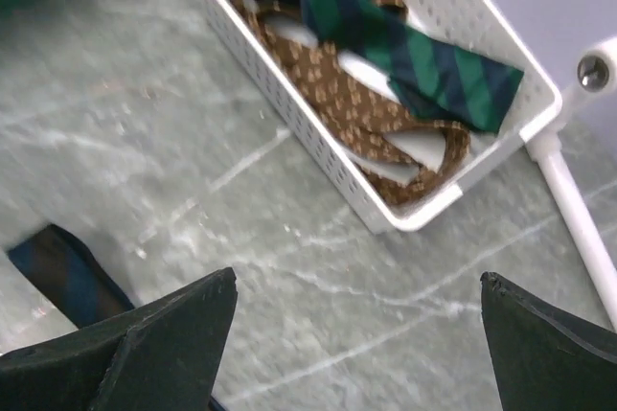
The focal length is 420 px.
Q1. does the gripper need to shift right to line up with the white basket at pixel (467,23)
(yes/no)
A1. yes

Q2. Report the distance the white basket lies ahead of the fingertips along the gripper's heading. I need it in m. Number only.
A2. 0.332

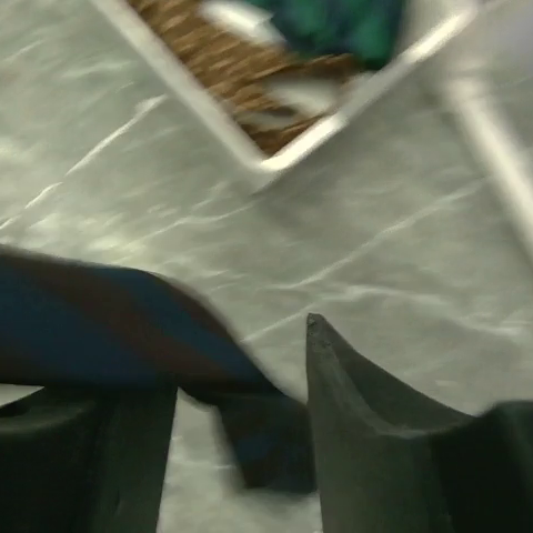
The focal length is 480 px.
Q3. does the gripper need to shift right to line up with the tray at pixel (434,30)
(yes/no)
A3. yes

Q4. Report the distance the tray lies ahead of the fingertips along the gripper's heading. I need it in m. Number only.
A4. 0.287

